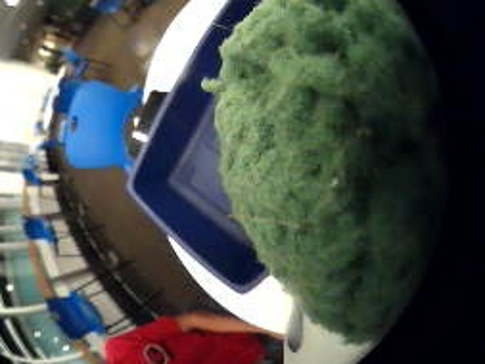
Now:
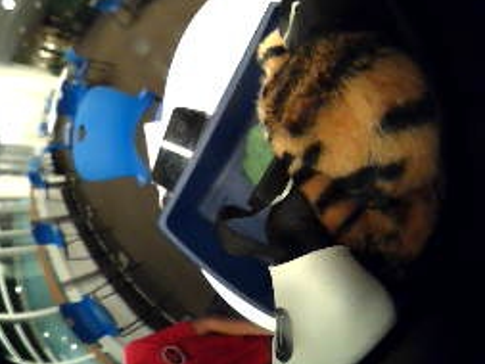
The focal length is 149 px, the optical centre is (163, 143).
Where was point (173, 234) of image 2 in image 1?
[143, 202]
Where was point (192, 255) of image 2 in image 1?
[157, 220]
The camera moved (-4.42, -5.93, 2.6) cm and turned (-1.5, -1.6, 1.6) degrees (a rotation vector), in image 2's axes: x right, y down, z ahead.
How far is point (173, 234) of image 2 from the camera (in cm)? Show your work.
In image 1: (143, 202)
Lens distortion: too large to triangulate
Depth by eye ≈ 21.9 cm
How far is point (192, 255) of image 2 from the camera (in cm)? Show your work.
In image 1: (157, 220)
Lens distortion: too large to triangulate
Depth by eye ≈ 19.1 cm
